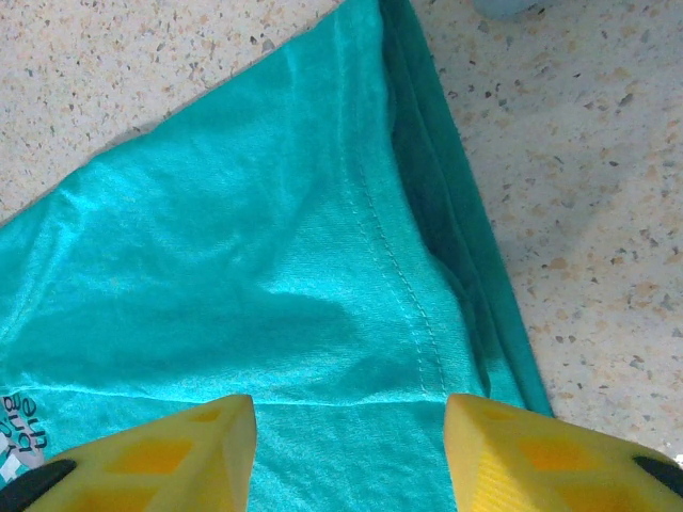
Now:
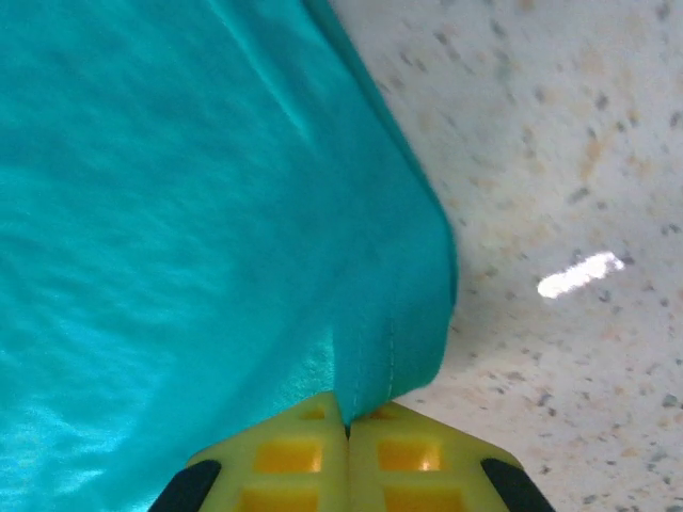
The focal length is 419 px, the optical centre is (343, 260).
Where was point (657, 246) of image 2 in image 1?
out of view
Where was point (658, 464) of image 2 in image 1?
out of view
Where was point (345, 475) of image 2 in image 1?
on the gripper
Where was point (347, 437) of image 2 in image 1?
on the gripper
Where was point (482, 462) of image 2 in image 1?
on the gripper
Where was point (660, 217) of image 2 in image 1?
out of view
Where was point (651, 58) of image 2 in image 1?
out of view
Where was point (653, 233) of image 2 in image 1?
out of view
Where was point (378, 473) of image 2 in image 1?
on the gripper
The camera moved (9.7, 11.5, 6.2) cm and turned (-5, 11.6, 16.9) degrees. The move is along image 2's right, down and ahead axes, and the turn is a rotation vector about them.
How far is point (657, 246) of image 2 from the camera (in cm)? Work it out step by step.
In image 1: out of view, so can't triangulate
Estimated depth ~ 8.6 cm
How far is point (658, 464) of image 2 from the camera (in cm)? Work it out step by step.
In image 1: out of view, so can't triangulate
Estimated depth ~ 10.2 cm
